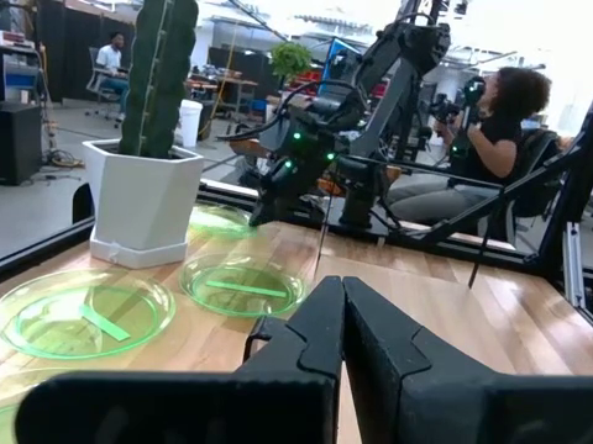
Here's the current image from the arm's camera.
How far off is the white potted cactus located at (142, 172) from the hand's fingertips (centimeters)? About 41.9 cm straight-line.
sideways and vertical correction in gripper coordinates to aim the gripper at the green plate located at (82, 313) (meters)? The gripper should go 0.240 m left and 0.165 m down.
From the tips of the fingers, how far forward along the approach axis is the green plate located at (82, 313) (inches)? Around 9.8 in to go.
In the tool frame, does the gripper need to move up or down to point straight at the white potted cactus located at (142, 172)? The gripper should go down.
